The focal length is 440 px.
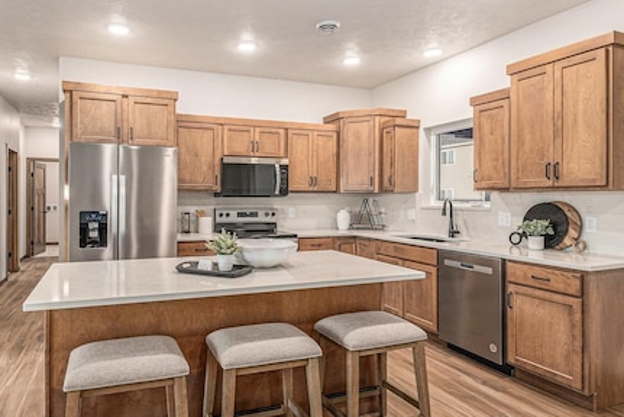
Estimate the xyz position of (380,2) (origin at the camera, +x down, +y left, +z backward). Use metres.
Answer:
(-1.52, -0.48, -3.29)

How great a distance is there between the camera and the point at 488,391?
10.3 feet

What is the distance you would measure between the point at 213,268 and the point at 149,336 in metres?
0.48

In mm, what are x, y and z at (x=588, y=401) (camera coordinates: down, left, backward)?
(1199, -1688, -2957)

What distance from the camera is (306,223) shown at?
5.48m

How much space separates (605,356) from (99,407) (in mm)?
2985

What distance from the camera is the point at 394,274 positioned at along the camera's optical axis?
2310mm

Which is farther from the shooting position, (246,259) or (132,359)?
(246,259)

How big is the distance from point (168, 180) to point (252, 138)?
1.22 m

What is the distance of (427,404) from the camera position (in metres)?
2.27

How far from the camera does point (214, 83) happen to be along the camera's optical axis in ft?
16.3

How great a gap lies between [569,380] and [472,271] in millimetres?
928

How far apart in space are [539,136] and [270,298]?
2.41m

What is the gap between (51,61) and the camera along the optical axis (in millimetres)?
4268

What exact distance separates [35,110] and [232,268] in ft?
21.3

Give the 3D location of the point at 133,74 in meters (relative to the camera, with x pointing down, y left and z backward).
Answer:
(-1.45, 1.94, -4.51)

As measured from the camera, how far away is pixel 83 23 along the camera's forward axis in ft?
11.1

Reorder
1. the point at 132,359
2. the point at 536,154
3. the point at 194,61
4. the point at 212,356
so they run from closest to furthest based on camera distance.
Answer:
the point at 132,359 → the point at 212,356 → the point at 536,154 → the point at 194,61

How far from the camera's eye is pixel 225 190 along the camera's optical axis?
4625 millimetres

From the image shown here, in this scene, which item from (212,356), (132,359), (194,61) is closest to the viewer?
(132,359)

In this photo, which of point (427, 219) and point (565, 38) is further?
point (427, 219)

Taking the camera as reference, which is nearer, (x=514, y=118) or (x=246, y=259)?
(x=246, y=259)

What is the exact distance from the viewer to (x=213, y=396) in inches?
81.5
